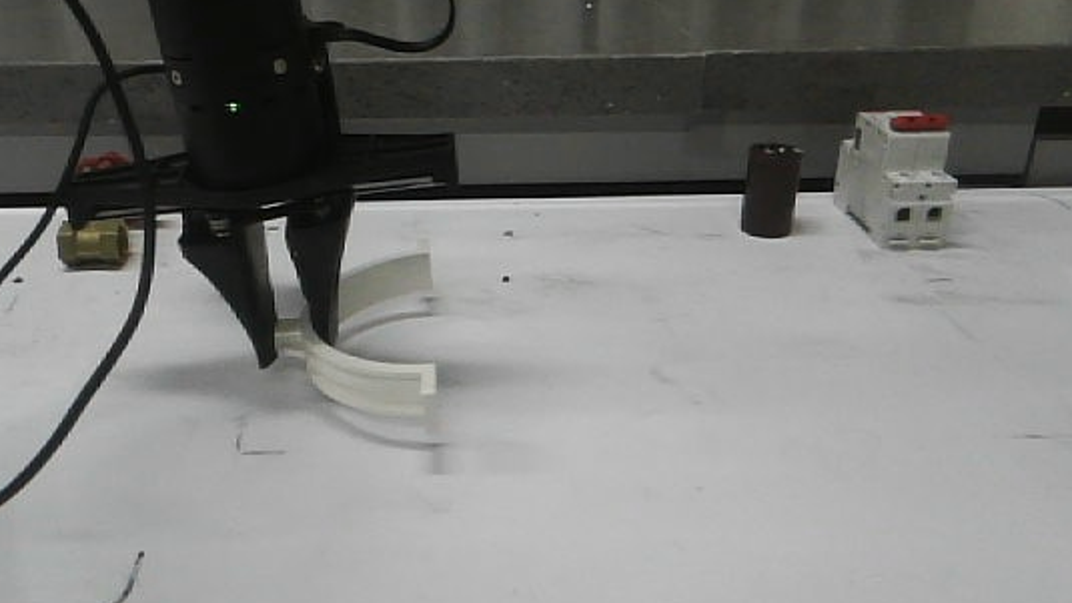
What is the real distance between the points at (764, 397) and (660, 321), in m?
0.080
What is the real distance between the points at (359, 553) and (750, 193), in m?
0.348
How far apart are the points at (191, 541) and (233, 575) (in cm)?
2.6
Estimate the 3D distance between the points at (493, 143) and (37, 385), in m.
0.330
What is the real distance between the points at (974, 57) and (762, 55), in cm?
13.3
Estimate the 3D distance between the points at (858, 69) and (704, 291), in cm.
20.6
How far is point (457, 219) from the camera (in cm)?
63.3
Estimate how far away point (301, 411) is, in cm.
43.2
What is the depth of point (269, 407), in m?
0.433
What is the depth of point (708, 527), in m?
0.358
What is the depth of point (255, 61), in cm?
36.4
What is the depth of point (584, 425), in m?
0.418
